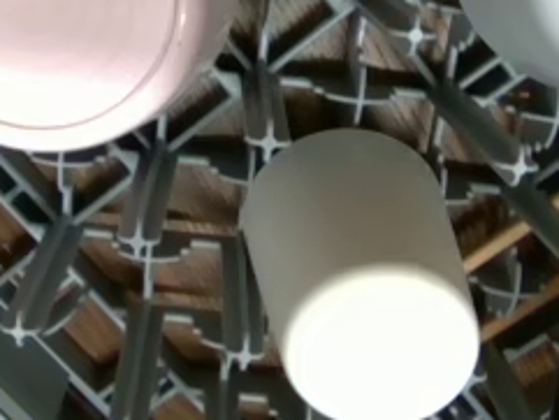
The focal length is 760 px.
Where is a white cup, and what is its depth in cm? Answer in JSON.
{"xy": [346, 228], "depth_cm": 22.5}
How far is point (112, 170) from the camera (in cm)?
31.5
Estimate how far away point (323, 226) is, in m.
0.23
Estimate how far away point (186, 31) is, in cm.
21.3
